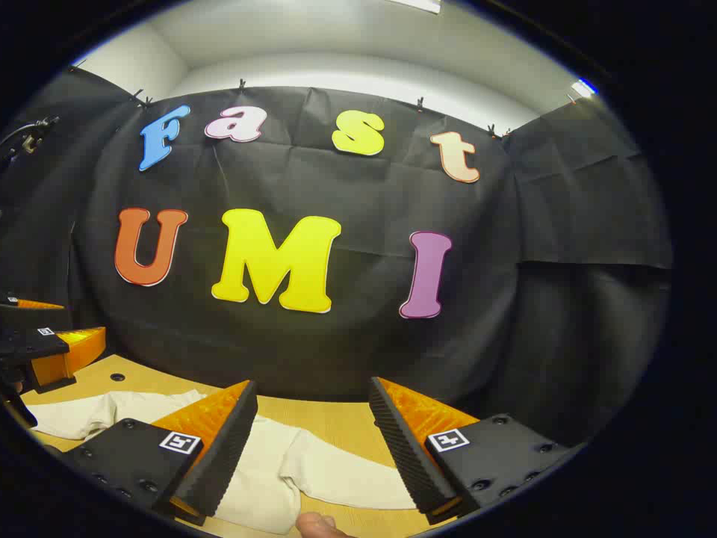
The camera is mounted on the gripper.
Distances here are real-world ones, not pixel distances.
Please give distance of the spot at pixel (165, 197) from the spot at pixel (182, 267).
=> 0.316m
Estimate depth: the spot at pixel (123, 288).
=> 0.562m
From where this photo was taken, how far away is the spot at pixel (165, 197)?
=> 0.621m
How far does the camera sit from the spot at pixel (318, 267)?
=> 0.713m
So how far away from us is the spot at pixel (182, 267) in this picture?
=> 0.626m
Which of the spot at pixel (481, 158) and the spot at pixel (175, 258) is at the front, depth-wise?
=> The spot at pixel (175, 258)
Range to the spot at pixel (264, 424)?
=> 0.462m
